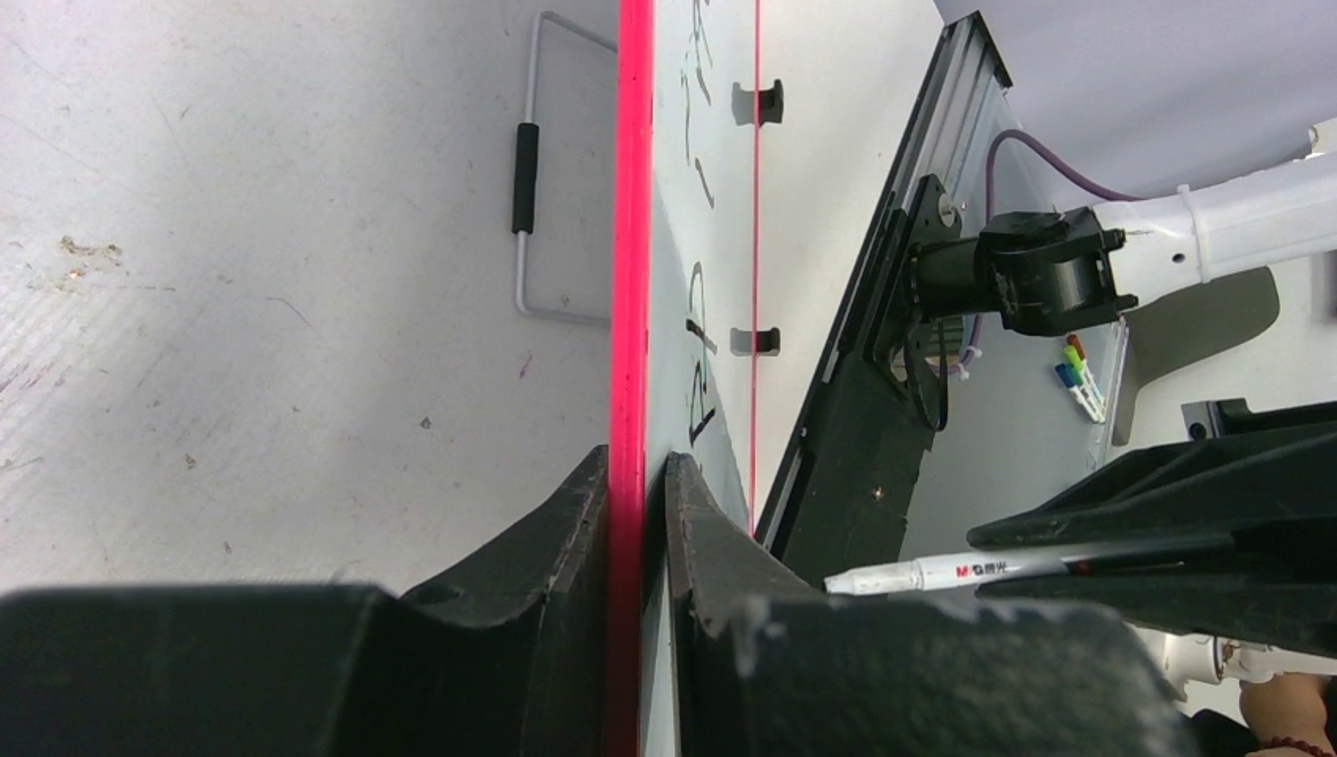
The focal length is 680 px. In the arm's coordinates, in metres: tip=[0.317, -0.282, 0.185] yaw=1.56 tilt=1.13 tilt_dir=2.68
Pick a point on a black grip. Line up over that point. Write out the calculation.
Black grip: at (527, 133)
Going straight down, the gripper lands at: (370, 447)
Gap right in the picture ≈ 0.066 m
Gap up in the picture ≈ 0.151 m
Picture right, in the arm's axes = (cos(yaw), sin(yaw)) = (cos(1.56), sin(1.56)) = (0.011, 1.000)
Picture up, in the arm's axes = (-sin(yaw), cos(yaw)) = (-1.000, 0.011)
Move = gap right · picture right + gap up · picture up = 0.066 · (0.011, 1.000) + 0.151 · (-1.000, 0.011) = (-0.150, 0.068) m
Target = tip + move = (0.317, -0.282) + (-0.150, 0.068) = (0.167, -0.214) m
Length of the move = √((-0.150)² + 0.068²) = 0.165 m
Lined up to begin with (within 0.02 m)? 0.165 ≥ 0.02, so no
